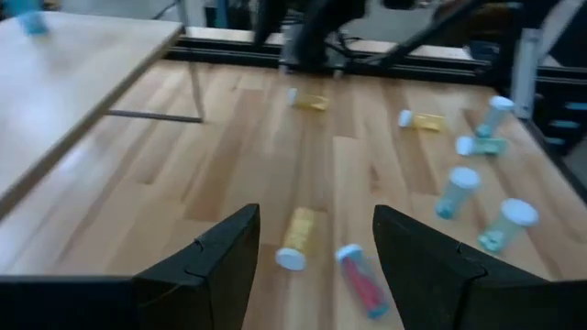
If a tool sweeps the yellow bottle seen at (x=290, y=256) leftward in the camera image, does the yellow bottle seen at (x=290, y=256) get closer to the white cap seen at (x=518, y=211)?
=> no
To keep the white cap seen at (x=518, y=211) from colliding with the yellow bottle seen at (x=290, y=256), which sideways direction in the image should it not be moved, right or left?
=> left
